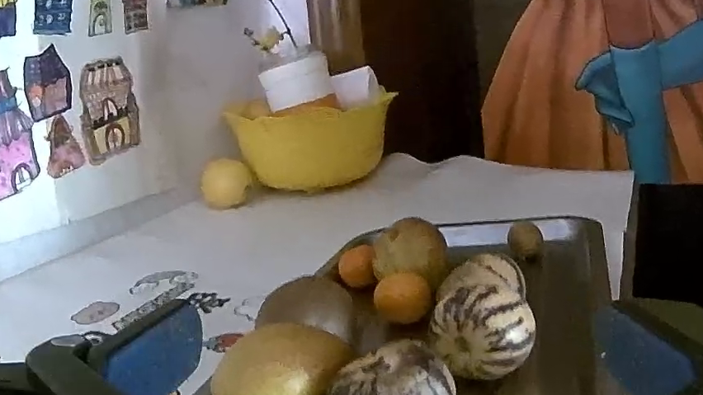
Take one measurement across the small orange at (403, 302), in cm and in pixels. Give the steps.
True size ~ 3.2 cm
Endpoints: (403, 272), (403, 324)
Size in the image = 324 - 272 = 52 px
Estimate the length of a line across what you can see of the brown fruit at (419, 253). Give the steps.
True size ~ 5.0 cm
Endpoints: (375, 243), (448, 260)
Size in the image = sqrt((448 - 375)**2 + (260 - 243)**2) = 75 px
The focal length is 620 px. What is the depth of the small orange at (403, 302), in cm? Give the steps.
Distance from the camera = focal length * true size / size in the image = 620 * 3.2 / 52 = 38.2 cm
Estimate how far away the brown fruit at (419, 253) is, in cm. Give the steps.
Distance from the camera = focal length * true size / size in the image = 620 * 5.0 / 75 = 41.3 cm
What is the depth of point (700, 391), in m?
0.068
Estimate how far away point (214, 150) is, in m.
0.751
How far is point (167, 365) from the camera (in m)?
0.107
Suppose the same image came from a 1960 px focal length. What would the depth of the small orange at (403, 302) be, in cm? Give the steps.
Distance from the camera = focal length * true size / size in the image = 1960 * 3.2 / 52 = 120.6 cm
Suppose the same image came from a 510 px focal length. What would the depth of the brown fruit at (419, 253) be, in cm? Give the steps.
Distance from the camera = focal length * true size / size in the image = 510 * 5.0 / 75 = 34.0 cm
